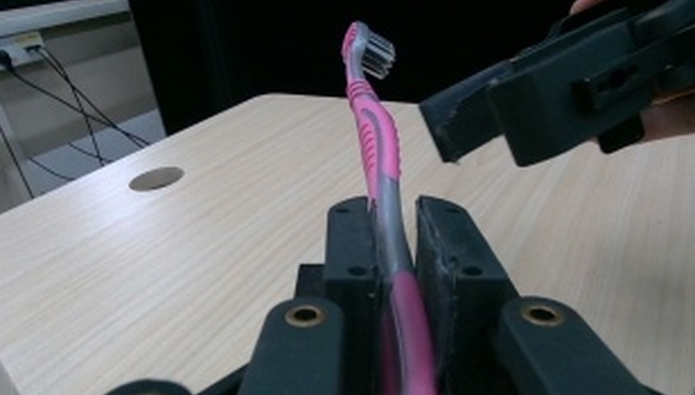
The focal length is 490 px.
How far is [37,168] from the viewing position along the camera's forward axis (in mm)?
1525

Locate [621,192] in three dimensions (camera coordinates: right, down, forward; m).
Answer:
(0.195, -0.003, 0.344)

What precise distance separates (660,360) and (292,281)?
0.630ft

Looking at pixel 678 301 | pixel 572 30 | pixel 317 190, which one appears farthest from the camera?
pixel 317 190

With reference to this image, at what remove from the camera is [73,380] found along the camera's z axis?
0.242 metres

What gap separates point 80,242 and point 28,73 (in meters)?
1.335

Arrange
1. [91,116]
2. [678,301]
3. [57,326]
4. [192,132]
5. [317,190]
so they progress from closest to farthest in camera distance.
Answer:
[678,301] → [57,326] → [317,190] → [192,132] → [91,116]

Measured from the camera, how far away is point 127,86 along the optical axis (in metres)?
1.686

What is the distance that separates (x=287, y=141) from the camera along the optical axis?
50.3 centimetres

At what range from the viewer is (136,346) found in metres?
0.259

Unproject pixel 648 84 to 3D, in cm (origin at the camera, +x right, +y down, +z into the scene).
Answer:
(8.1, -3.0, 13.0)

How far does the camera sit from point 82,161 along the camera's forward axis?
1.782 m

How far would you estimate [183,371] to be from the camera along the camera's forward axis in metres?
0.240

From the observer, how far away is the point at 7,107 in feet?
4.598

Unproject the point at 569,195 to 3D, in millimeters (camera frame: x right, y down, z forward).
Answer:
(160, -2, 350)

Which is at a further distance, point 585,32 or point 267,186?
point 267,186

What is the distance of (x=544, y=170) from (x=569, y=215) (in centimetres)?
7.0

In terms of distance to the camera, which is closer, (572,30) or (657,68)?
(657,68)

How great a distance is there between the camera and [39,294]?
0.311 metres

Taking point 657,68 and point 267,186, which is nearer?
point 657,68

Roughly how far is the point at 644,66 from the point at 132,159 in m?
0.489

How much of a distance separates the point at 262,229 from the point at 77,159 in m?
1.689

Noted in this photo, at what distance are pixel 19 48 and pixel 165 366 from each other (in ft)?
4.891
